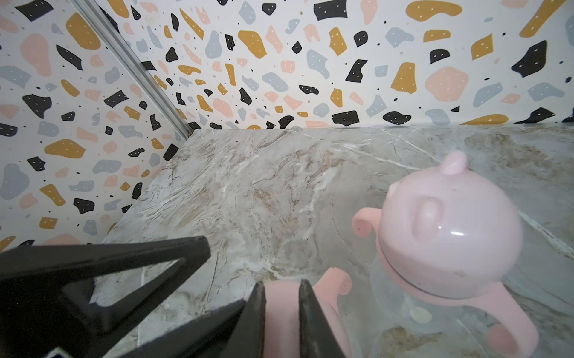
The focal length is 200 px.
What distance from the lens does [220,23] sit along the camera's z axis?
0.398 m

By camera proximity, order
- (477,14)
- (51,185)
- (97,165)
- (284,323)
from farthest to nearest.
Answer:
(97,165) → (51,185) → (477,14) → (284,323)

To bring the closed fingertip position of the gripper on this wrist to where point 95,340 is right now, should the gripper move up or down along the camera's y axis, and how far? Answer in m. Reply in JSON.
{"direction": "down", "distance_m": 0.023}

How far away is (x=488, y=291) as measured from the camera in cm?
11.7

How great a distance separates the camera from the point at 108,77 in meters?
0.509

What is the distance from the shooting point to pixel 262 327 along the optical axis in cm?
7.4

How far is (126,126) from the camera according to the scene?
55.3 cm

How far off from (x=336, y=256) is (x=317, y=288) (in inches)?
5.50

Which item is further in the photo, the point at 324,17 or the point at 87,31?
the point at 87,31

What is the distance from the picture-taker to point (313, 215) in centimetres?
32.8

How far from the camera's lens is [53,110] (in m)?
0.434

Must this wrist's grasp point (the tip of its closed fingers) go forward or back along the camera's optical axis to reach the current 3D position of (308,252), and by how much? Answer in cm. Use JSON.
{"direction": "forward", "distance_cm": 19.9}

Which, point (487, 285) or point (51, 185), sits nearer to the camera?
point (487, 285)

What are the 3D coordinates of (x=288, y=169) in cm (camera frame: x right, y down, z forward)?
(1.2, -1.7, 41.3)

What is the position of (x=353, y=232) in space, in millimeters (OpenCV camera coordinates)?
(102, 74, 291)

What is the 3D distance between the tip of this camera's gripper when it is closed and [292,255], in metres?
0.212

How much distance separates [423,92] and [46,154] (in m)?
0.770

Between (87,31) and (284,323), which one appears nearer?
(284,323)

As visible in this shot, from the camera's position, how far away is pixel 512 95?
315mm

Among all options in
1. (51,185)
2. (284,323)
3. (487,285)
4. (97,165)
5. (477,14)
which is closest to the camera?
(284,323)

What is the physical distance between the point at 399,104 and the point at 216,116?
1.561 ft

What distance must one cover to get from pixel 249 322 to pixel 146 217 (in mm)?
505

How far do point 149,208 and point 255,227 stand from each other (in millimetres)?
302

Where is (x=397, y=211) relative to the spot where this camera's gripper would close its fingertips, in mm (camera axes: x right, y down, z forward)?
(67, -32, 24)

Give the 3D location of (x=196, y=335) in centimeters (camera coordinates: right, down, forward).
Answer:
(-2.8, 4.8, 6.5)

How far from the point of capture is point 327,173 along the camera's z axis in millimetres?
375

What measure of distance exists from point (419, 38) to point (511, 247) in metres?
0.331
